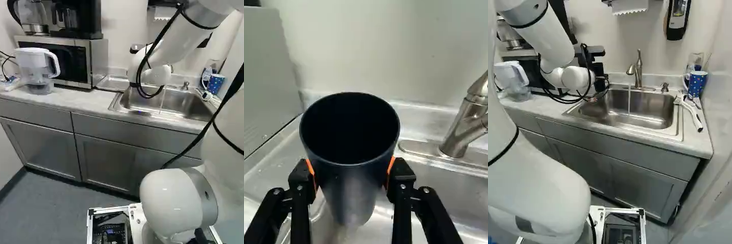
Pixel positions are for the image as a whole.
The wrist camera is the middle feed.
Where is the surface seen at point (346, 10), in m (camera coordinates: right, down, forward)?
(-0.050, -0.276, 0.337)

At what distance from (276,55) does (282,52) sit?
0.023m

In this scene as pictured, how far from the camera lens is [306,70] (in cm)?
44.1

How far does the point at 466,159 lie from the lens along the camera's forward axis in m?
0.343

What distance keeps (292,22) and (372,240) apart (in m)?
0.651

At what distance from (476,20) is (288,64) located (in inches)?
17.67

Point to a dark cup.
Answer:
(353,199)

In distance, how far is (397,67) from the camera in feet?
1.258

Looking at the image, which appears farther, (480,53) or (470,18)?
(480,53)

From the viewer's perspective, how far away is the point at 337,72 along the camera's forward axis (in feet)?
1.392

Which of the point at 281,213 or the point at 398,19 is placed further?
the point at 398,19

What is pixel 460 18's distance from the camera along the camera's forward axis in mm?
308

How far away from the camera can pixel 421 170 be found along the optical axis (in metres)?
0.350

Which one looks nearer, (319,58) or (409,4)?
(409,4)

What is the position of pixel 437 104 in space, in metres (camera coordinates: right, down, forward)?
(0.199, -0.049, 0.409)

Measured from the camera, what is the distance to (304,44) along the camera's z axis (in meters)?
0.398

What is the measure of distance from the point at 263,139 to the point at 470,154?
529 mm

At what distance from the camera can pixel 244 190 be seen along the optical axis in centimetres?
23.7
